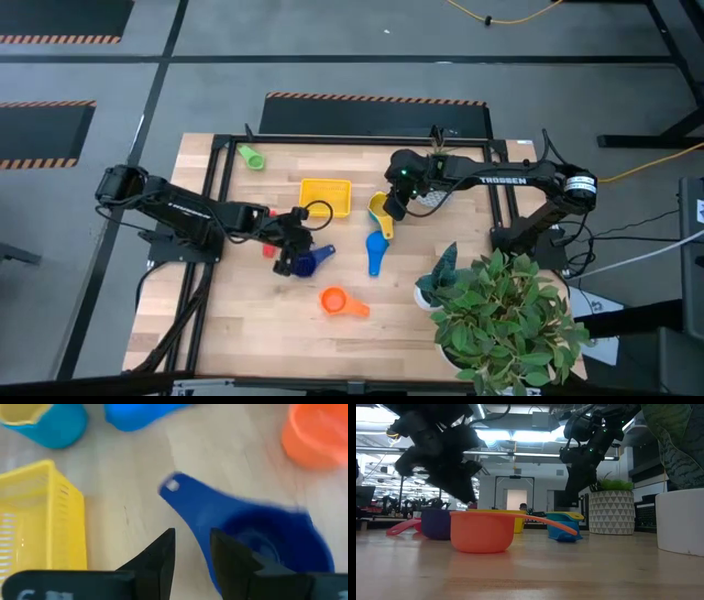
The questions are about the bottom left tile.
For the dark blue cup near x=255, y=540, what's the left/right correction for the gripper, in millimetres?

62 right

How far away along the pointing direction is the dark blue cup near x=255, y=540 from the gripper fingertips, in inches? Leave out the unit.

1.6

